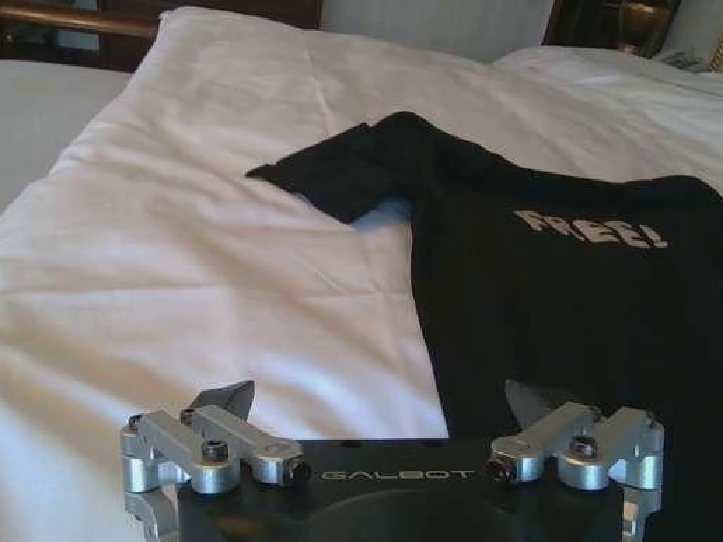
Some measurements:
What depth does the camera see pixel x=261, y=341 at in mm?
Approx. 340 mm.
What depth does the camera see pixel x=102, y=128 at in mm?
Approx. 608 mm.
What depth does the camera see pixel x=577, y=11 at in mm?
Approx. 3489 mm.
